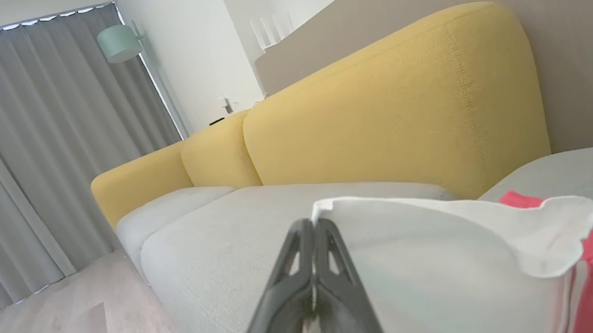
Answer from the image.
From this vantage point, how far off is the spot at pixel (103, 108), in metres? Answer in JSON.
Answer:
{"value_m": 3.18}
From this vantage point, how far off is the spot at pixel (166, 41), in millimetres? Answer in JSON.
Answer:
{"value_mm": 2694}
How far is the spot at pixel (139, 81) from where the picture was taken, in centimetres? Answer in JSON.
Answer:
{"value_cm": 334}
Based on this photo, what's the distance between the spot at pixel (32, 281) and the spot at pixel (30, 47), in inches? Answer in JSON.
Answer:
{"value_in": 75}
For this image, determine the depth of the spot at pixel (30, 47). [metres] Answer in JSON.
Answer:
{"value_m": 2.95}
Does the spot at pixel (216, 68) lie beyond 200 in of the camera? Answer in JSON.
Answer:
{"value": false}
